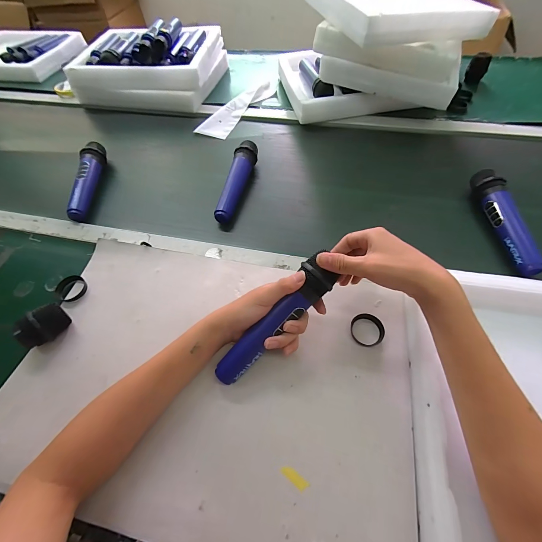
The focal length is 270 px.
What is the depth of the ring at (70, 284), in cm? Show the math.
Edges: (54, 288), (87, 288)
Actual size parallel to the image plane ~ 5.1 cm
Size in the image = 87 - 54 = 33 px
Depth = focal length * actual size / size in the image = 270 * 5.1 / 33 = 41.7 cm
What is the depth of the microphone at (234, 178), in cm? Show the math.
Edges: (250, 140), (222, 226)
Actual size parallel to the image plane ~ 17.7 cm
Size in the image = sqrt((250 - 222)**2 + (226 - 140)**2) = 90 px
Depth = focal length * actual size / size in the image = 270 * 17.7 / 90 = 53.1 cm
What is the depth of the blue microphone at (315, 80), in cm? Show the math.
Edges: (300, 61), (333, 95)
Actual size parallel to the image plane ~ 12.3 cm
Size in the image = sqrt((333 - 300)**2 + (95 - 61)**2) = 47 px
Depth = focal length * actual size / size in the image = 270 * 12.3 / 47 = 70.7 cm
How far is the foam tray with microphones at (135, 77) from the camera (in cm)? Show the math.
Edges: (63, 71), (228, 65)
Actual size parallel to the image plane ~ 45.9 cm
Size in the image = sqrt((228 - 63)**2 + (71 - 65)**2) = 165 px
Depth = focal length * actual size / size in the image = 270 * 45.9 / 165 = 75.1 cm
